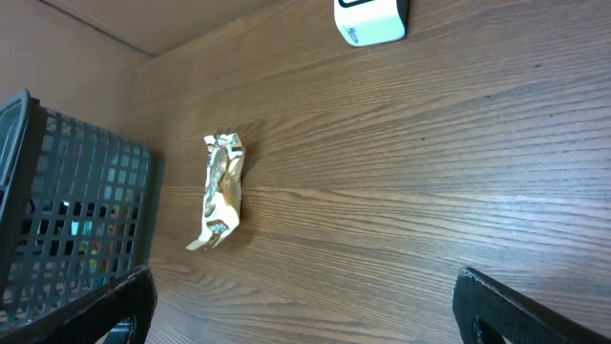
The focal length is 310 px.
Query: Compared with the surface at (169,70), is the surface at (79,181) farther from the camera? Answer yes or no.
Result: no
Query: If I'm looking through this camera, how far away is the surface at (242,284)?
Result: 51.3 cm
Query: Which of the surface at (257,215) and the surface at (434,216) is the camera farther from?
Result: the surface at (257,215)
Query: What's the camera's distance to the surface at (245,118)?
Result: 59.6 cm
